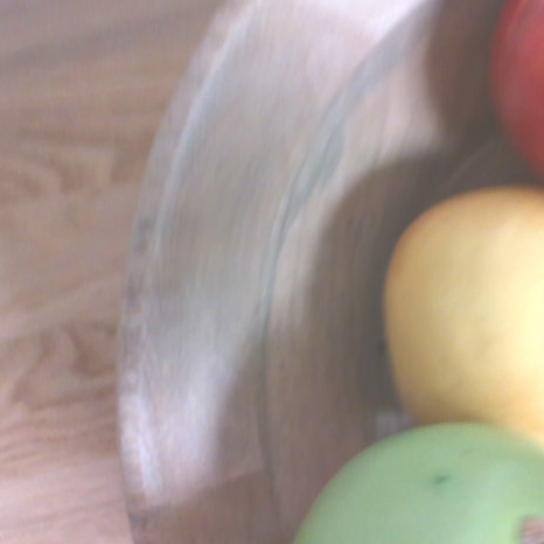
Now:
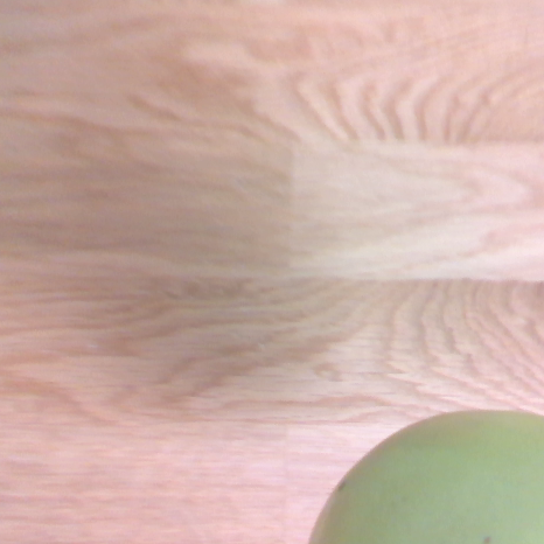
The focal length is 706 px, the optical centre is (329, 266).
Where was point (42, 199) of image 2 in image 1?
out of view
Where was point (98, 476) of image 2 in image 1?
out of view
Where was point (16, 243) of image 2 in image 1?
out of view
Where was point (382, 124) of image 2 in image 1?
out of view
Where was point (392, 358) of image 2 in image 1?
out of view
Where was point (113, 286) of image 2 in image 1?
out of view
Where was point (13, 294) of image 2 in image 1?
out of view
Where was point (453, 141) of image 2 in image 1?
out of view
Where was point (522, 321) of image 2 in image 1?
out of view
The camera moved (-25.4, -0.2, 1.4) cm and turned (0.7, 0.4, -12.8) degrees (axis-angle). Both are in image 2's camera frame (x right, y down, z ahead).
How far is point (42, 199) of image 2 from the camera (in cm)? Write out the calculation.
In image 1: out of view, so can't triangulate
Depth ~ 24.9 cm
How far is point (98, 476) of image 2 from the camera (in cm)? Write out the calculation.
In image 1: out of view, so can't triangulate
Depth ~ 25.2 cm
